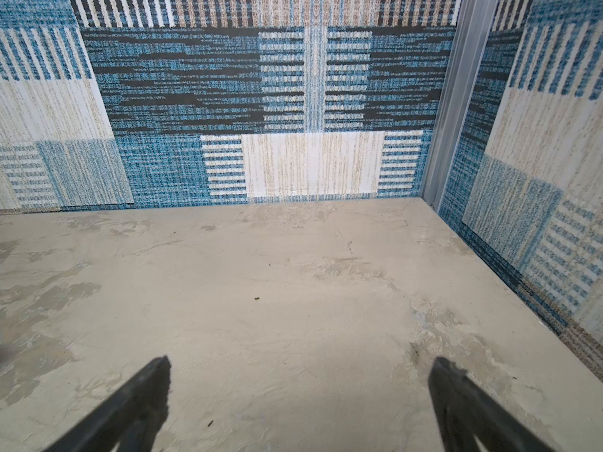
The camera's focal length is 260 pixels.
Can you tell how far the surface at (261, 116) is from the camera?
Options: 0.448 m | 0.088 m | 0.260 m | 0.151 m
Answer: 0.448 m
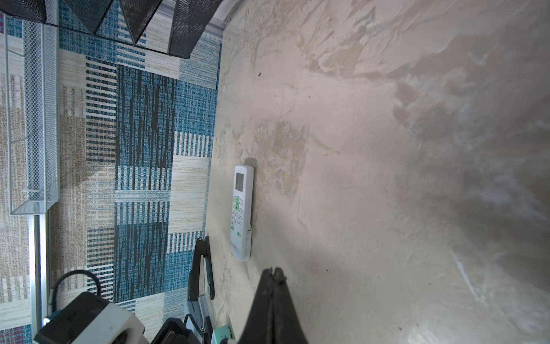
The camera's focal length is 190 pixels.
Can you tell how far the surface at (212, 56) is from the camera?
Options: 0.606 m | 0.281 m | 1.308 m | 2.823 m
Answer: 0.606 m
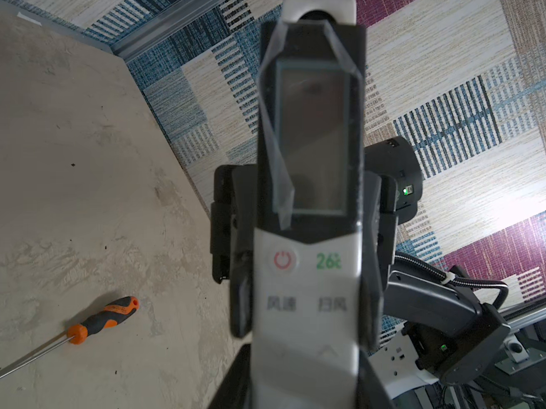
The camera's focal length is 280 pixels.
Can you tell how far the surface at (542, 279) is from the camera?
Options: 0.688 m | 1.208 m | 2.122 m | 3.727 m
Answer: 0.688 m
